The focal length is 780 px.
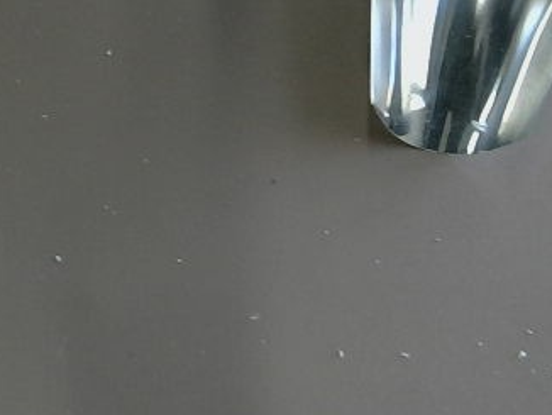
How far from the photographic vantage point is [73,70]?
36.2cm

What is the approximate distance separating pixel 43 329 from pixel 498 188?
0.219 metres

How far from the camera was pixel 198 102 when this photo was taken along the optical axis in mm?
359

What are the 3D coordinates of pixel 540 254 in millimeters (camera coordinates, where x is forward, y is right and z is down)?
(354, 119, 21)

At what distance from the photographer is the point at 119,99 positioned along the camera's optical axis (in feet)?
1.185

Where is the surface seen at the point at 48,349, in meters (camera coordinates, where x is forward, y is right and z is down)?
(0.365, -0.106, 0.066)

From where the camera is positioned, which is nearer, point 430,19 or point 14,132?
point 430,19

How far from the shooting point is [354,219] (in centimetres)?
35.7

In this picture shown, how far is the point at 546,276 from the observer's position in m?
0.354

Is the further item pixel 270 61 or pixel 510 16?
pixel 270 61

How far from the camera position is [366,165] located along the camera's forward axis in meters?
0.357

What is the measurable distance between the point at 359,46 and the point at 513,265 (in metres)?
0.121

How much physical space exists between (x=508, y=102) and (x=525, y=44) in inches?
0.98

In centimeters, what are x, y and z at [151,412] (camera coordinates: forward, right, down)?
(36.4, -5.8, 9.5)

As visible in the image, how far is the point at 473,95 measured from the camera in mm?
336

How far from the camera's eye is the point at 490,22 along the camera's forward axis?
0.330 m

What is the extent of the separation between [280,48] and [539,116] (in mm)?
120

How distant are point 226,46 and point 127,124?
5.8 centimetres

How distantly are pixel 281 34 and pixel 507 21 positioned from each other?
0.323ft

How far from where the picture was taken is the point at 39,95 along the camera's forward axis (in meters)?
0.363
